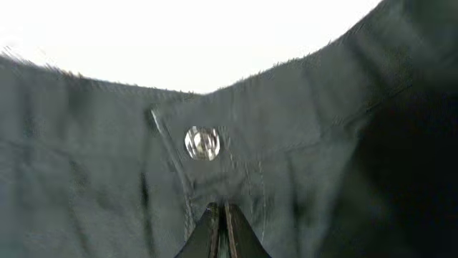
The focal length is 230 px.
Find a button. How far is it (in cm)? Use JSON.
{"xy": [202, 142], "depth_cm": 11.6}
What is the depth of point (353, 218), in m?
0.124
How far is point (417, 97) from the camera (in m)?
0.125
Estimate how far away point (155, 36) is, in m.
0.116
